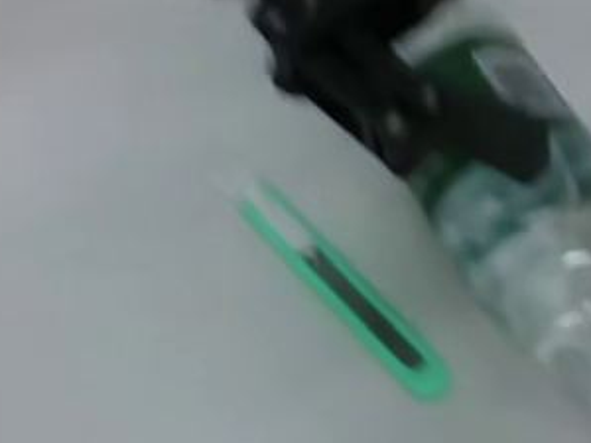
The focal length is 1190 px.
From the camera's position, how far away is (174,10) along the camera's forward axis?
55.1cm

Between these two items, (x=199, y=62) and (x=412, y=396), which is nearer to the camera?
(x=412, y=396)

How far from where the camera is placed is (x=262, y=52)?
20.26 inches

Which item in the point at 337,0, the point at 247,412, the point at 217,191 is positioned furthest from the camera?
the point at 217,191

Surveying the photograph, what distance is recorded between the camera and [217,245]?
45.5 cm

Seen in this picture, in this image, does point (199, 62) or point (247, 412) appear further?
point (199, 62)

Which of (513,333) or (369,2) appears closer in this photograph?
(369,2)

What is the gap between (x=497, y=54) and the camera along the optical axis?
39.6 cm

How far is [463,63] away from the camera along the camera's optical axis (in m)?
0.39

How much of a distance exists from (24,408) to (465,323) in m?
0.16

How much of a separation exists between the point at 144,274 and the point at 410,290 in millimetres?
106

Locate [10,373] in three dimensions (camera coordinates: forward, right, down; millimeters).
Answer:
(446, -105, 56)

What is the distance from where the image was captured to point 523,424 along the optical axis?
36.9 centimetres

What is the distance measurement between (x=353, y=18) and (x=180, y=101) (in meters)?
0.22

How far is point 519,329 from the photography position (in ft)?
1.17

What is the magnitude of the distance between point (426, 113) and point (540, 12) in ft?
0.65

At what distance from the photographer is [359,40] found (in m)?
0.30

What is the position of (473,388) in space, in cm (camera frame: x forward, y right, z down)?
(38.2, 5.8, 5.4)

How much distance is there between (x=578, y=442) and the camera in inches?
14.16

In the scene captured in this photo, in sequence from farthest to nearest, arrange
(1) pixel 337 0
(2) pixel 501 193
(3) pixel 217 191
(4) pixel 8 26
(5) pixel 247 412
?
(4) pixel 8 26 → (3) pixel 217 191 → (5) pixel 247 412 → (2) pixel 501 193 → (1) pixel 337 0

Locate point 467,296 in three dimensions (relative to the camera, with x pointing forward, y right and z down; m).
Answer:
(0.405, 0.059, 0.026)

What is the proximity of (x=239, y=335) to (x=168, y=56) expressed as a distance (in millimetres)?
160

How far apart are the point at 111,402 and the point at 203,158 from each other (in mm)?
113
